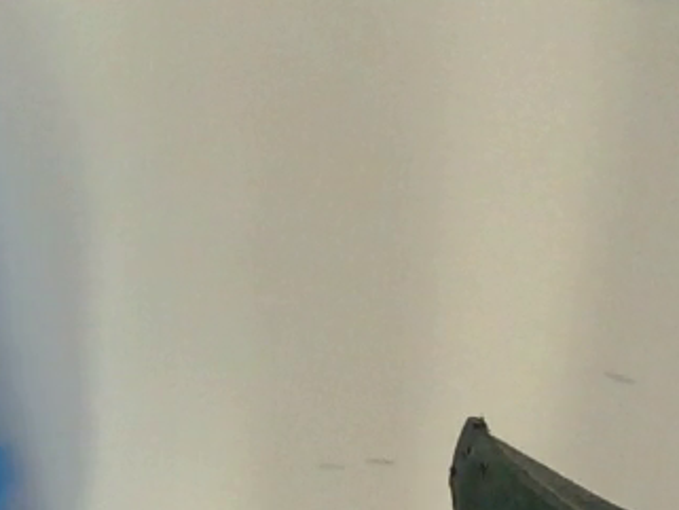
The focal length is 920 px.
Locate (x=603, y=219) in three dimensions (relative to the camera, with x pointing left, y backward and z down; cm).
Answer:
(-9.2, -34.4, -1.2)

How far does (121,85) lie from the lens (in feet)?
1.05

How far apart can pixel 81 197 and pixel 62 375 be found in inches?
2.53

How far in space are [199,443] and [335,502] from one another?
2.15 inches

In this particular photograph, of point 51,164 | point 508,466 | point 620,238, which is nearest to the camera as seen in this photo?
point 508,466

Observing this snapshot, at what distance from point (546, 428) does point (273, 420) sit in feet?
0.33

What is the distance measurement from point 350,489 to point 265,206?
108 mm

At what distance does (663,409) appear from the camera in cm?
34.8

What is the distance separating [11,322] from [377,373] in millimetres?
134

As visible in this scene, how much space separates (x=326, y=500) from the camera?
0.33 metres

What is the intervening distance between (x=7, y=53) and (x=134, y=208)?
0.07 meters

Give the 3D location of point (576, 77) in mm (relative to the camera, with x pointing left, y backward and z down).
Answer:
(-81, -342, -61)

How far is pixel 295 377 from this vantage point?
1.081 ft

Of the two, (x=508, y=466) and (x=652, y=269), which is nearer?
(x=508, y=466)

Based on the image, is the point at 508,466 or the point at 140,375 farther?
the point at 140,375

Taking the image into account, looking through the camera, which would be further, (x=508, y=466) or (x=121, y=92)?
(x=121, y=92)

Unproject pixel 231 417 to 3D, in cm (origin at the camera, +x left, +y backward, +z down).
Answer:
(4.0, -32.7, 5.9)

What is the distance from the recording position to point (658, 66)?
34.6 centimetres

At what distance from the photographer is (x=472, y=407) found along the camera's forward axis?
33.9cm

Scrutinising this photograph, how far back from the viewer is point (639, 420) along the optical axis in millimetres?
347

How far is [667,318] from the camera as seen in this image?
1.140ft

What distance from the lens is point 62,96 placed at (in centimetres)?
31.7

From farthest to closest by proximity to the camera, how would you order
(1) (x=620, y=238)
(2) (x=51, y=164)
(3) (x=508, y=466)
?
(1) (x=620, y=238)
(2) (x=51, y=164)
(3) (x=508, y=466)
